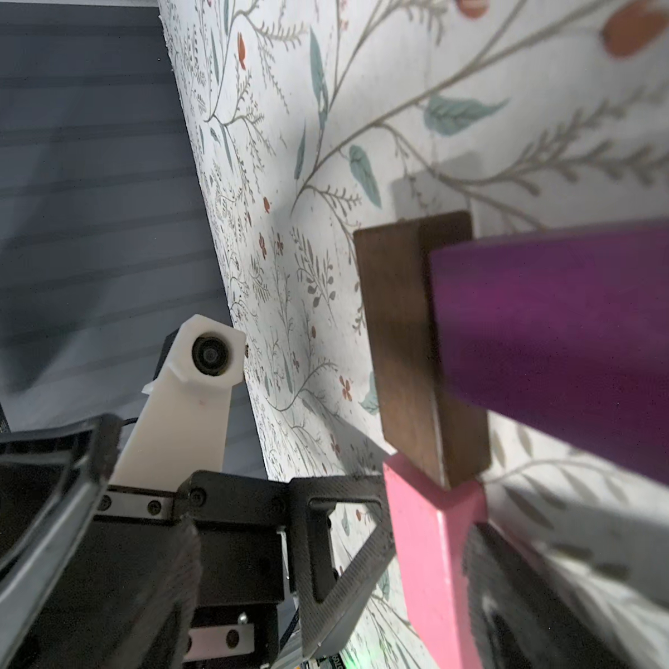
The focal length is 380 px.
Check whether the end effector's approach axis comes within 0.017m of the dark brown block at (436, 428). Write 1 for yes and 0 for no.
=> 0
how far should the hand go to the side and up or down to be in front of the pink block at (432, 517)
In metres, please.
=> 0.024 to the right, 0.004 up
